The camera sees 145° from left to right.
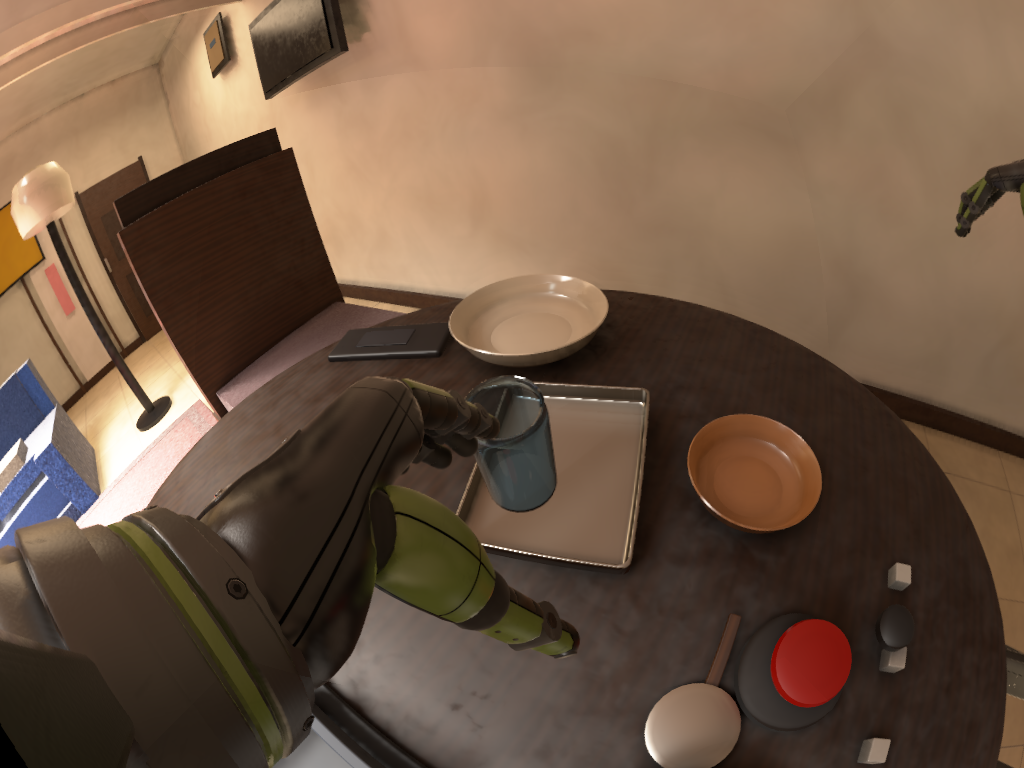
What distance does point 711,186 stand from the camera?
123.9 cm

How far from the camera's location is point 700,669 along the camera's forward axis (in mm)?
254

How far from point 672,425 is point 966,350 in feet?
5.603

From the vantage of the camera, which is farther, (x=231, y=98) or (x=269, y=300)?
(x=231, y=98)

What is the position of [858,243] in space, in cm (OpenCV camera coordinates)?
(125.1, -50.7, 101.7)

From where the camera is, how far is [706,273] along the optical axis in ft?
4.813

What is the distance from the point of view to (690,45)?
93.3 cm

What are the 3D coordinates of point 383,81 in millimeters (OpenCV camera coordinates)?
(-661, -1556, 1599)

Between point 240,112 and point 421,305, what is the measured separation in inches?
94.89

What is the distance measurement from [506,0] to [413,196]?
3.834 ft

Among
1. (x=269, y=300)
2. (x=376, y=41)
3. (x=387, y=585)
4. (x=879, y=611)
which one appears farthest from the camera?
(x=376, y=41)

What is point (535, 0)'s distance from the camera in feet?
3.447

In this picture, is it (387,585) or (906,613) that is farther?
(906,613)

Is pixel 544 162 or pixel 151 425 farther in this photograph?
pixel 151 425

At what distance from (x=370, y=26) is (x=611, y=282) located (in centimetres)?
182.4

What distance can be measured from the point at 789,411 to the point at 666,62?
129.7 centimetres

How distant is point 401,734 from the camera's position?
0.243 meters

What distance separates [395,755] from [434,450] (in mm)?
268

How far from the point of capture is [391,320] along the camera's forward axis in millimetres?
803

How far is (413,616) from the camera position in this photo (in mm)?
334

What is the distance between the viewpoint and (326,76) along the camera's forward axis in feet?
5.625

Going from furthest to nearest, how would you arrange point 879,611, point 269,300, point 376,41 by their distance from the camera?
point 376,41 → point 269,300 → point 879,611

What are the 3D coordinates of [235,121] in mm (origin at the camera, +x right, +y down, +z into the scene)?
(-2360, -2240, 2361)
